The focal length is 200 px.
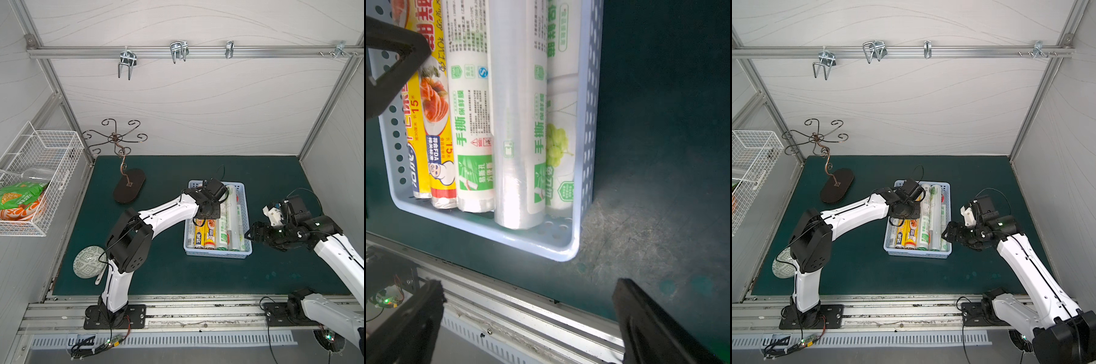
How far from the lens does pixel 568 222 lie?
0.19m

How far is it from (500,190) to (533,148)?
1.71 inches

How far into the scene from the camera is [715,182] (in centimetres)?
19.1

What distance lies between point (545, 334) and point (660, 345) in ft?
0.93

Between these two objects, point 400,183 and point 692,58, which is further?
point 400,183

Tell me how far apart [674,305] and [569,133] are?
0.19 m

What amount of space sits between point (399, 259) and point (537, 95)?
46.1cm

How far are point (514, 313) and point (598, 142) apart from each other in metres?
0.27

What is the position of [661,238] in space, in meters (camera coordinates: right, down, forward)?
(0.108, 0.051, 0.215)

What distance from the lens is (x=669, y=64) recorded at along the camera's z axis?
185 mm

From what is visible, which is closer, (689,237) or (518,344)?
(689,237)

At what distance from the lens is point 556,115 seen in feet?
0.58

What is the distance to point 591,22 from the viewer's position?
0.424 feet

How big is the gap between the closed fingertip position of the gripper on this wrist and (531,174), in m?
0.09

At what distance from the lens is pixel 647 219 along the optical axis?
21.7 centimetres

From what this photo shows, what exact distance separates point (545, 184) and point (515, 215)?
4.1 centimetres

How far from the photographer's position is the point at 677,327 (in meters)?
0.07

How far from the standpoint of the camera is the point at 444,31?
0.507ft

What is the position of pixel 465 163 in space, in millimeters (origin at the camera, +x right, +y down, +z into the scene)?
(-75, -16, 176)

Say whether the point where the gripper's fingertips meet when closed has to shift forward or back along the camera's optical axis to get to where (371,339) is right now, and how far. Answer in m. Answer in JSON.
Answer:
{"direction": "back", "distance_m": 0.039}

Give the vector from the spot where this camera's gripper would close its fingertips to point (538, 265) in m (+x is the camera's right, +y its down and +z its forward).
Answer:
(-0.007, 0.055, 0.185)

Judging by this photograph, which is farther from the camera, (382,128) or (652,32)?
(382,128)

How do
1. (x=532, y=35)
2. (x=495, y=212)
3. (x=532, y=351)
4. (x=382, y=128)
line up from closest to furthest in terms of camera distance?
1. (x=532, y=35)
2. (x=495, y=212)
3. (x=382, y=128)
4. (x=532, y=351)

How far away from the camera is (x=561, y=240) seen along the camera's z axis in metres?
0.17

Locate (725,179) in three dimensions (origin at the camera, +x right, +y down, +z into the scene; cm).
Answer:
(14.3, -0.2, 18.8)

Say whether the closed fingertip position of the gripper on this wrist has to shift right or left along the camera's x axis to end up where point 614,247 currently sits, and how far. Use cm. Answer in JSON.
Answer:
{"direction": "right", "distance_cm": 7.8}

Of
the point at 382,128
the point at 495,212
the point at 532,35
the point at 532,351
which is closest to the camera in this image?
the point at 532,35
